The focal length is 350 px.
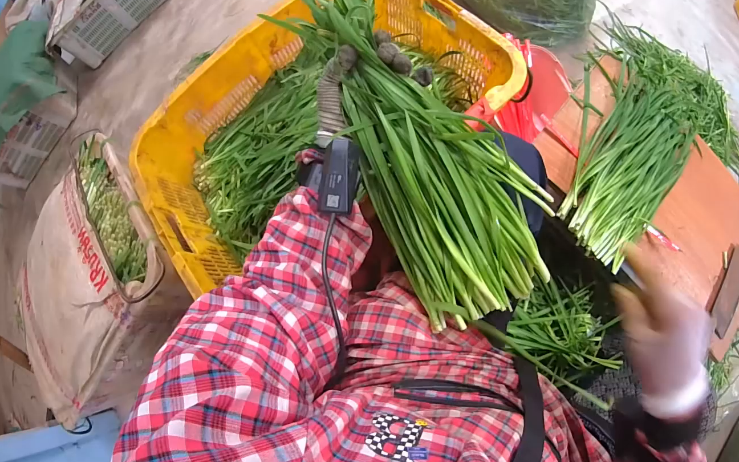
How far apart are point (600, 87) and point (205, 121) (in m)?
0.845

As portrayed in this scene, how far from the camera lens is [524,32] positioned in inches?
33.43

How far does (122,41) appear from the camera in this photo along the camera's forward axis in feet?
3.905

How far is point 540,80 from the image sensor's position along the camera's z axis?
29.48 inches

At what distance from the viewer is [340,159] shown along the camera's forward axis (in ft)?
1.063

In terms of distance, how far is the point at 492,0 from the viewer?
80.4cm

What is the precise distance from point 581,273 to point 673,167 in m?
0.292

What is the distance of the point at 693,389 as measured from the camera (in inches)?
6.41

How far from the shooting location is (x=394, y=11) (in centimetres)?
70.2

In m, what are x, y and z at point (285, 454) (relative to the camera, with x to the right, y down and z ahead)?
(-0.048, 0.119, 0.157)

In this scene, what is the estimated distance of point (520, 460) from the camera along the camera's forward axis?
239mm

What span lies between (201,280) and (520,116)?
801mm

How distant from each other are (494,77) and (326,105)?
1.276 ft

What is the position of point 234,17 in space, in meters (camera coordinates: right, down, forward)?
(-0.538, -0.803, 1.089)

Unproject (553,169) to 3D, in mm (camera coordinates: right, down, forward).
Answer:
(305, -104, 521)

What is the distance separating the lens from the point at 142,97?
3.544 feet

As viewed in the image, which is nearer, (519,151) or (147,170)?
(519,151)

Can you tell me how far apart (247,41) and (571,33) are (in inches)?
36.59

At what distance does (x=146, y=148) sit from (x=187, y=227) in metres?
0.194
